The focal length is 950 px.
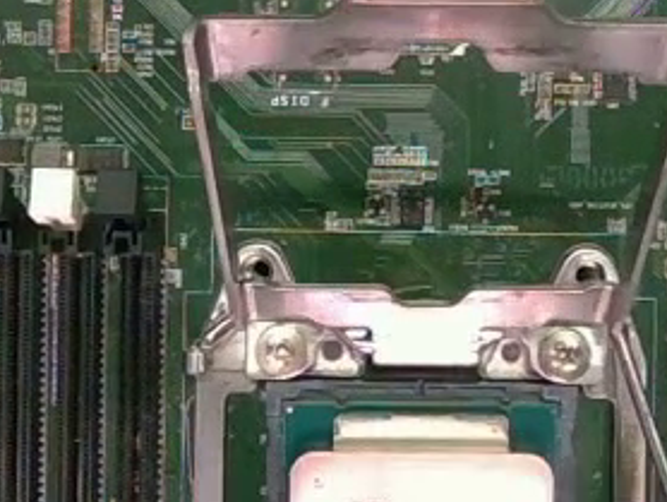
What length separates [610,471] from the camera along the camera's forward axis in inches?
6.33

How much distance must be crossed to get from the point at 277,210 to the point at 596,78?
0.059 m

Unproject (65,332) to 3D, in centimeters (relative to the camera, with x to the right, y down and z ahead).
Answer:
(-4.5, 1.3, 16.4)

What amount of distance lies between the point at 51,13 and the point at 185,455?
7.9 centimetres

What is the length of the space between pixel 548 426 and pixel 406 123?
5.6 cm

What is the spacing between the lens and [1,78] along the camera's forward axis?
0.165 m

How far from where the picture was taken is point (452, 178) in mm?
162

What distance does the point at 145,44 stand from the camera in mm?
163

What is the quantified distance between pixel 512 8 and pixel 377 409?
7.1cm

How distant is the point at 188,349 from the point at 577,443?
6.7 centimetres

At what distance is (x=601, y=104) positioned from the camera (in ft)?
0.523

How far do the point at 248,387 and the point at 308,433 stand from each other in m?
0.013

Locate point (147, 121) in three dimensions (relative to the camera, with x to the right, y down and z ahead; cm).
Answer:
(-3.2, -2.2, 16.4)

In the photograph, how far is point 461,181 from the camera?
162 millimetres

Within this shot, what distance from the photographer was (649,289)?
0.526ft

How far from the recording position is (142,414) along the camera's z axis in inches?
6.50

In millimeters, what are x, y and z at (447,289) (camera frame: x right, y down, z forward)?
(20, 6, 163)

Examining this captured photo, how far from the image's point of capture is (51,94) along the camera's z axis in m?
0.165
